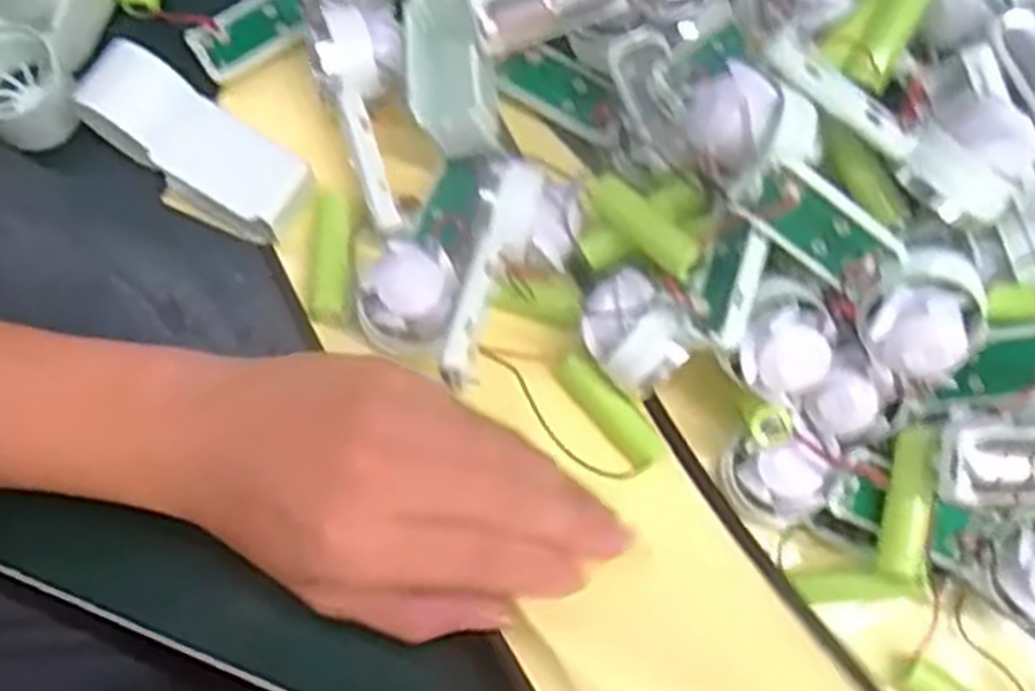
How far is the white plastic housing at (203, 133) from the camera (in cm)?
38.1
